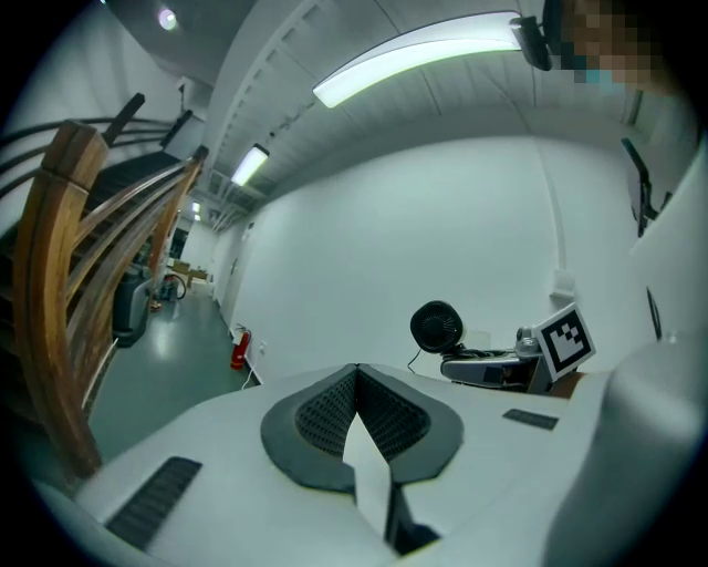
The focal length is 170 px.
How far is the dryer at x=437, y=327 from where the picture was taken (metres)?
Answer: roughly 0.214 metres
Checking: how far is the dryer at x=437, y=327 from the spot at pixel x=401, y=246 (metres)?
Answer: roughly 0.651 metres
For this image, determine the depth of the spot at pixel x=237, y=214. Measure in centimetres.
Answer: roughly 346.3 centimetres
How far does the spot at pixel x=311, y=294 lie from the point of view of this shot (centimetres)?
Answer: roughly 112.9 centimetres
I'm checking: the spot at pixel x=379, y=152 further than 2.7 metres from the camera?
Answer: no
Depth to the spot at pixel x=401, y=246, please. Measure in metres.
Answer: roughly 0.805 metres
